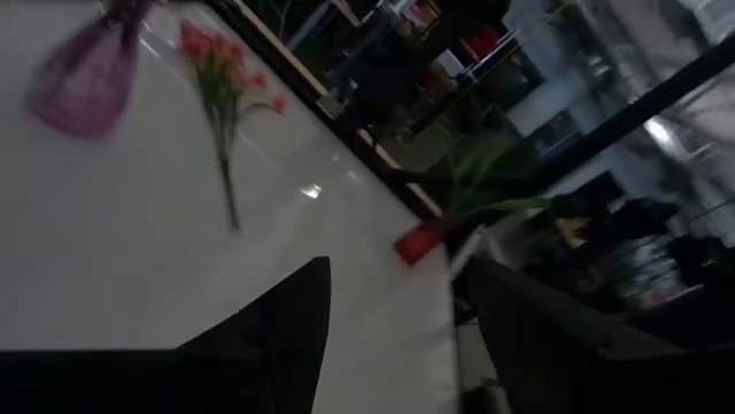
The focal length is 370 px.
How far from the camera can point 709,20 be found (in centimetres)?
329.7

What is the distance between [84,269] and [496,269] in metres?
0.304

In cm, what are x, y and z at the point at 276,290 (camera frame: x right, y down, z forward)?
(-2.0, 1.7, 8.1)

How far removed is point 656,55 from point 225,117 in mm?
5149

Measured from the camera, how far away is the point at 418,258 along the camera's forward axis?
0.666 meters

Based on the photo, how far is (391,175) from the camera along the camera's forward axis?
826 mm

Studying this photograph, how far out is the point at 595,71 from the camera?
4353 millimetres

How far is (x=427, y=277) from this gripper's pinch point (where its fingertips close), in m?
0.608

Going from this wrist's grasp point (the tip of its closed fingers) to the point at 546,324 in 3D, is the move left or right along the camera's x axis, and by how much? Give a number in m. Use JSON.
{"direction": "right", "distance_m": 0.023}

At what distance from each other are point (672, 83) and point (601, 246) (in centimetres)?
35.0

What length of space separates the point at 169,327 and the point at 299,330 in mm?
275

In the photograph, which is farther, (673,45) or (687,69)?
(673,45)

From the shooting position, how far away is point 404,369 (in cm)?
48.5

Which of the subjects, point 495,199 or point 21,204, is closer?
point 21,204

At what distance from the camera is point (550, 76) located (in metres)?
4.421

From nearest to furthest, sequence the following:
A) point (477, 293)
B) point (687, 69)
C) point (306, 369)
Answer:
point (306, 369), point (477, 293), point (687, 69)

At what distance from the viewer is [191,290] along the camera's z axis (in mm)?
327

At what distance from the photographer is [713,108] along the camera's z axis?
412.2 centimetres

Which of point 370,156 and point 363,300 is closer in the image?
point 363,300

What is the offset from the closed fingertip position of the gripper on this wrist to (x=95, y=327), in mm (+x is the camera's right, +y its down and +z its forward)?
(-201, 62, 147)

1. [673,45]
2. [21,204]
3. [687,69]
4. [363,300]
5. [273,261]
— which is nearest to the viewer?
[21,204]

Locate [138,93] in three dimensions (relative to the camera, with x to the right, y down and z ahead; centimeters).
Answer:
(-26.5, -13.4, 42.2)

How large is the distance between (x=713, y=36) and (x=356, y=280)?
4.470 meters

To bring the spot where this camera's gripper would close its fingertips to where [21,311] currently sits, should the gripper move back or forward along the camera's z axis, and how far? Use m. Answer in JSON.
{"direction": "forward", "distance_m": 0.123}

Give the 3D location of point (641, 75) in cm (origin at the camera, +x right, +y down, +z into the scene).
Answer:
(317.2, -157.8, 429.9)

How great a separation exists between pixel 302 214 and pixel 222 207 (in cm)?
12.9

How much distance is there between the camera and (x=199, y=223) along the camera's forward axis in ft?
1.241
